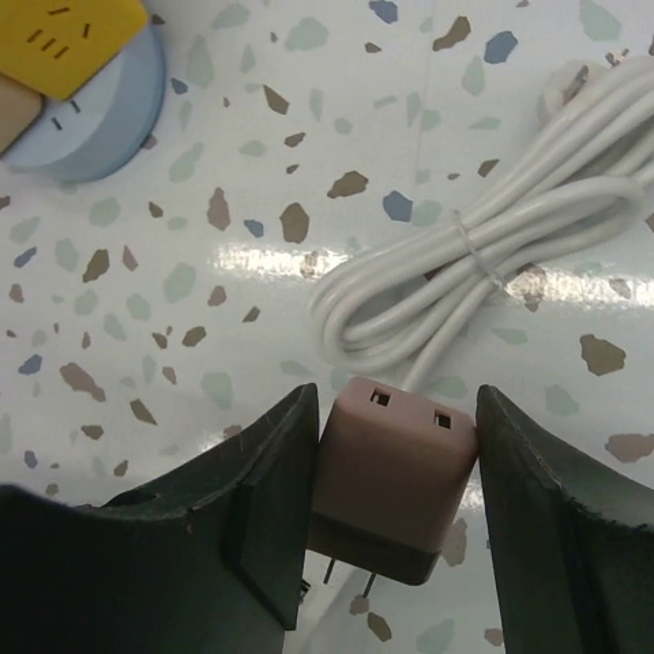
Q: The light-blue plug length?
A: Roughly 7.8 centimeters
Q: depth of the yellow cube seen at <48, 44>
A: Roughly 21.5 centimeters
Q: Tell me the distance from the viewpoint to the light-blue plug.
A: Roughly 24.3 centimeters
